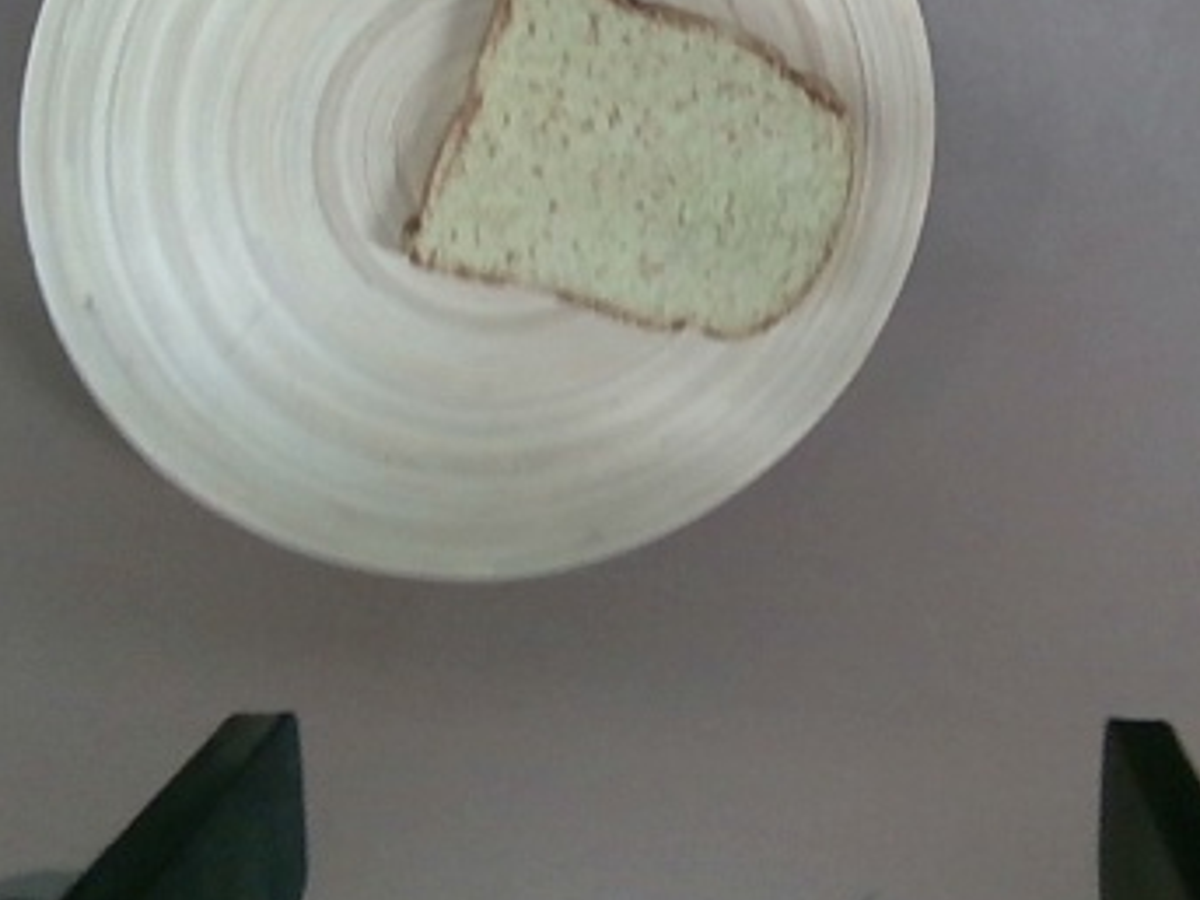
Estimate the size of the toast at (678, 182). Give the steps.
Actual size ~ 14.4 cm
Endpoints: (467, 99), (838, 245)
Apparent size = sqrt((838 - 467)**2 + (245 - 99)**2) = 399 px
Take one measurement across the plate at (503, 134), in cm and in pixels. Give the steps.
Actual size ~ 30.1 cm
Endpoints: (22, 134), (932, 134)
Apparent size = 932 - 22 = 910 px
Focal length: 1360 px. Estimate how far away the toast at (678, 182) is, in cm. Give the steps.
Depth = focal length * actual size / apparent size = 1360 * 14.4 / 399 = 49.1 cm
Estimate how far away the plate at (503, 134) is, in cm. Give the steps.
Depth = focal length * actual size / apparent size = 1360 * 30.1 / 910 = 45.0 cm
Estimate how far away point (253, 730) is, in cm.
14.8
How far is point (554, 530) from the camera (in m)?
0.525
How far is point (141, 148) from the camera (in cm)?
42.1
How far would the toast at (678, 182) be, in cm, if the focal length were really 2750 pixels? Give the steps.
Depth = focal length * actual size / apparent size = 2750 * 14.4 / 399 = 99.2 cm
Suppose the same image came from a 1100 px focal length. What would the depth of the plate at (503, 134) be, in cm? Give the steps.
Depth = focal length * actual size / apparent size = 1100 * 30.1 / 910 = 36.4 cm
